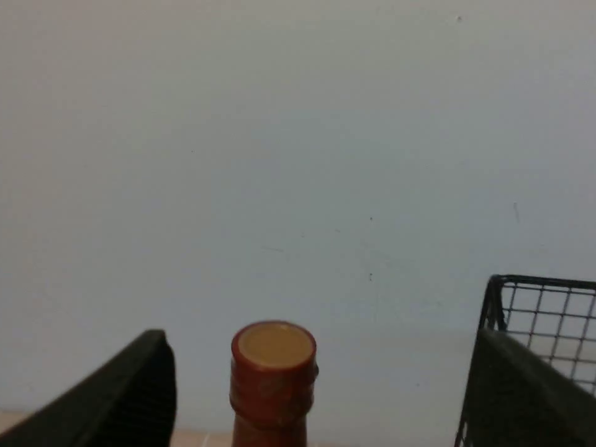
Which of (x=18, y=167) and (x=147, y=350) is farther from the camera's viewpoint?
(x=18, y=167)

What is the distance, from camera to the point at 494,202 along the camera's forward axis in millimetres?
414

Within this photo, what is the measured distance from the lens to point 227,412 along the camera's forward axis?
50.8 cm

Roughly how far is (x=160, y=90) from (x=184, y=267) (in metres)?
0.14

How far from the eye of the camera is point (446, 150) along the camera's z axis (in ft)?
1.31

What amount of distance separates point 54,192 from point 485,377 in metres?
0.41

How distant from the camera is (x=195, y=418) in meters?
0.51

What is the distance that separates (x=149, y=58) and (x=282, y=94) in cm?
9.6

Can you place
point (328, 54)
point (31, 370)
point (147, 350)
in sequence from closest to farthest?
point (147, 350), point (328, 54), point (31, 370)

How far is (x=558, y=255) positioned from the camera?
16.75 inches

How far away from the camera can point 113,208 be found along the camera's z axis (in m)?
0.45

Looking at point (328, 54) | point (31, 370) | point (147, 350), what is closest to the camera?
point (147, 350)

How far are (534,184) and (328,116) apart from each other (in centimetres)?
15.9

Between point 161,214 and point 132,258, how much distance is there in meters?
0.05

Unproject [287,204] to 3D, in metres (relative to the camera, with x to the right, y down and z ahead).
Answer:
(-0.008, -0.015, 0.430)

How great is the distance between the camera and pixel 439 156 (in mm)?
403

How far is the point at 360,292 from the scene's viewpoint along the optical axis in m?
0.45

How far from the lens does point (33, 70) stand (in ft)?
1.34

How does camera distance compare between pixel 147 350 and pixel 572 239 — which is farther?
pixel 572 239

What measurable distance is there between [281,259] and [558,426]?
37.2 cm

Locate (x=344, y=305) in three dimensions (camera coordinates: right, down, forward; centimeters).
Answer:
(3.9, 6.7, 45.8)

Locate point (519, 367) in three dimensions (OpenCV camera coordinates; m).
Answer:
(0.038, 0.025, 0.095)
